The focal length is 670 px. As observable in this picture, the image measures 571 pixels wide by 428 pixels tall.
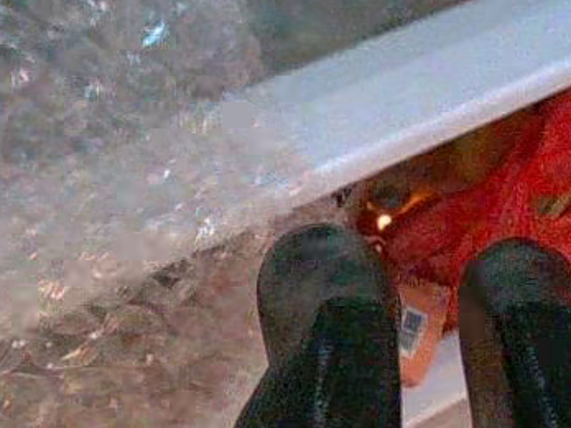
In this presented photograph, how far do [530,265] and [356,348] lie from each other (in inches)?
1.13

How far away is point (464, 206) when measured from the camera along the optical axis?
0.300 m

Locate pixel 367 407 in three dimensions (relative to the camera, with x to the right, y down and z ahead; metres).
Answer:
(0.008, 0.019, 0.063)

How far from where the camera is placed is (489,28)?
0.537 feet

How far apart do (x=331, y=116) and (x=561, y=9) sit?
0.072 metres

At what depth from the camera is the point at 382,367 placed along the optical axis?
2.71 inches

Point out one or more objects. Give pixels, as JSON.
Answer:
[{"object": "barcode", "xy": [418, 323]}]

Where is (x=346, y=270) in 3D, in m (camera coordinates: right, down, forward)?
(0.008, 0.007, 0.088)

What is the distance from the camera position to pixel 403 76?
155 millimetres

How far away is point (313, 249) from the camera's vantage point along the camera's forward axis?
0.314 ft

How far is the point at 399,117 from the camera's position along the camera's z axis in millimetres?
148

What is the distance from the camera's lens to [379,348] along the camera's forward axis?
71 millimetres

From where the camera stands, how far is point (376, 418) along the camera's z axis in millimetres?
63
